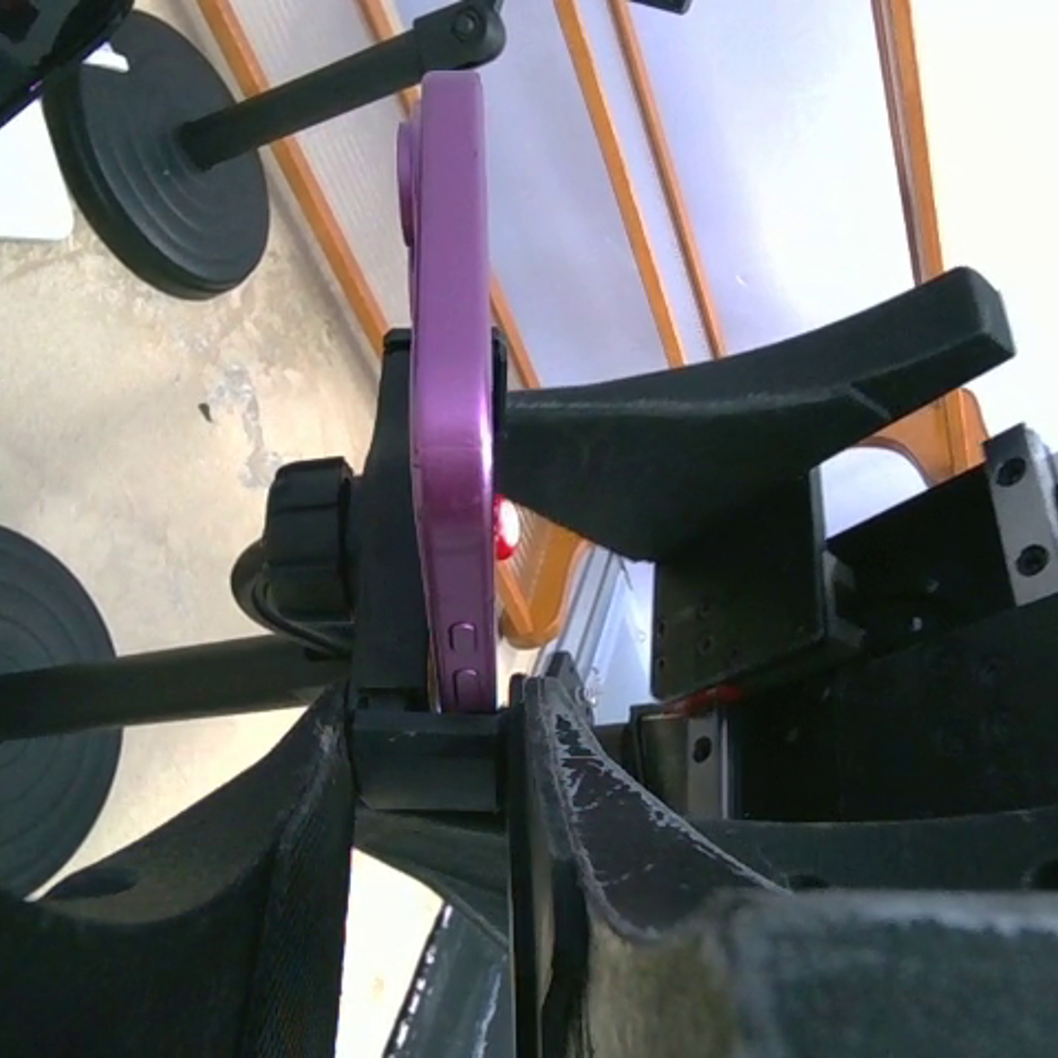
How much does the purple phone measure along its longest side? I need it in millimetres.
85 millimeters
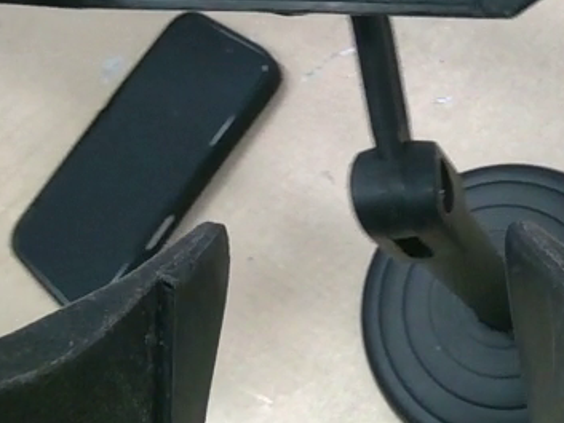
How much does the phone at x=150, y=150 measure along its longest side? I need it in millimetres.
148 millimeters
